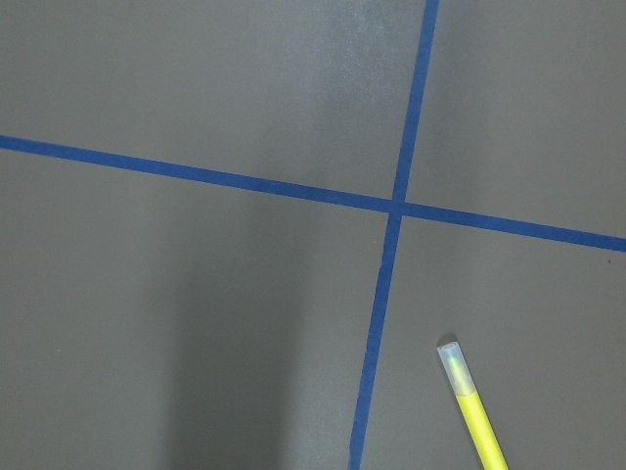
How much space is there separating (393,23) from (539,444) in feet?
1.087

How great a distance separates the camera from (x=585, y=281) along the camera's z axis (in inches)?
13.10

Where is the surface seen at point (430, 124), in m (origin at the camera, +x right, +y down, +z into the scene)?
(0.090, -0.083, 0.343)

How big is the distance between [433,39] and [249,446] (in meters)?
0.335

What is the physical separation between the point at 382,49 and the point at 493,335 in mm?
231

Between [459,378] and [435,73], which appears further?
[435,73]

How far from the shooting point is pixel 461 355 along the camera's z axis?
325 mm

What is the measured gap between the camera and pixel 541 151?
33.9 centimetres

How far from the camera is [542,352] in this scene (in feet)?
1.085

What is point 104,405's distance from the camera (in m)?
0.338

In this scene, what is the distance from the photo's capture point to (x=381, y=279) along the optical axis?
33.8 centimetres

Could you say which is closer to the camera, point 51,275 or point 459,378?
point 459,378

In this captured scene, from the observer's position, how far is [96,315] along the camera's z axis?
1.123ft

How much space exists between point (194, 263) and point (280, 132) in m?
0.119

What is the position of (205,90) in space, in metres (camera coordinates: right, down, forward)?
(-0.082, -0.111, 0.351)

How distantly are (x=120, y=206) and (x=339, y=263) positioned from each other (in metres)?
0.173

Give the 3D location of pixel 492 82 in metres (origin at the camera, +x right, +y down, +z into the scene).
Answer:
(0.137, -0.115, 0.344)

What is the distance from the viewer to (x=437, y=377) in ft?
1.090

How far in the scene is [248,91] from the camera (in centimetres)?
35.0

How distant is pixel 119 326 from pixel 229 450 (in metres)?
0.123
